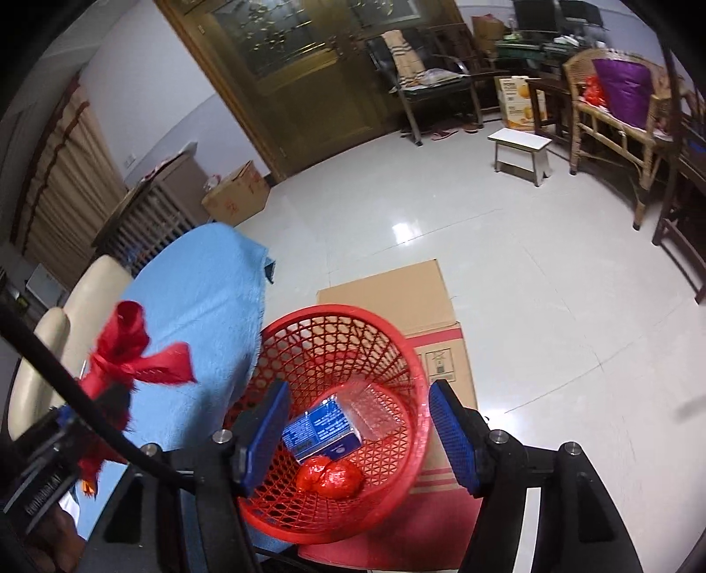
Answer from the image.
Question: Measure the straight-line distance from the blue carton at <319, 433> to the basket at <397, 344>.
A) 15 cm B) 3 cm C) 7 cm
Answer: A) 15 cm

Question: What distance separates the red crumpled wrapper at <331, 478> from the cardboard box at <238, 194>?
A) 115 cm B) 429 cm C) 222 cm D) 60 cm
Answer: C) 222 cm

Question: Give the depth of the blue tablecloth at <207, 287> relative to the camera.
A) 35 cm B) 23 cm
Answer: A) 35 cm

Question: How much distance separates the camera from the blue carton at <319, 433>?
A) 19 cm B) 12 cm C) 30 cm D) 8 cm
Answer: C) 30 cm

